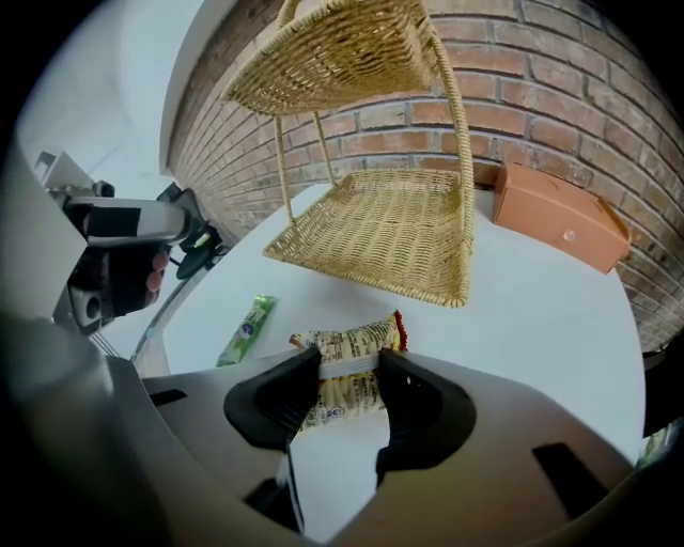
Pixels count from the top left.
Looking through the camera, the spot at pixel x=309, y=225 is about 9.4 inches away.
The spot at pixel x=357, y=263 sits 7.3 inches from the camera.
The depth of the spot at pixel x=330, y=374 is 3.9 inches.
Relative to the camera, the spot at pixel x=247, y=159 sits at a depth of 22.0 inches.
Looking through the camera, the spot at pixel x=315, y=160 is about 17.3 inches away.
